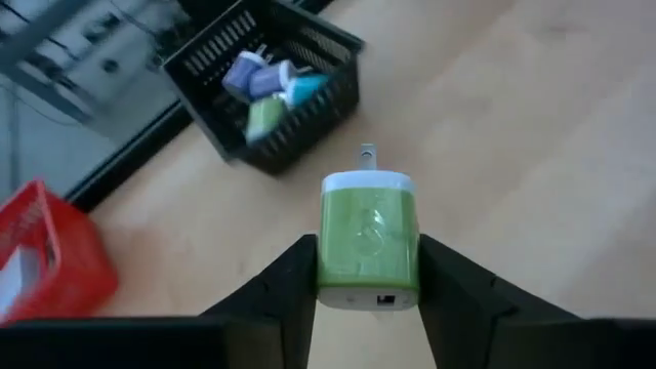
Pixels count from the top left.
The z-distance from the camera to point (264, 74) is 25.9 cm.
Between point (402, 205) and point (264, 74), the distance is 20.8 cm.
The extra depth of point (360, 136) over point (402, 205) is 14.7 cm.
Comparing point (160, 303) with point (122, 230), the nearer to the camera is point (160, 303).
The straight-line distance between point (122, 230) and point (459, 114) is 27.6 cm.
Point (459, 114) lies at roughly 21.4 cm from the camera.
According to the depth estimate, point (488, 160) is 19.2 cm from the camera.
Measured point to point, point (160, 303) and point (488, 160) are 23.0 cm apart.
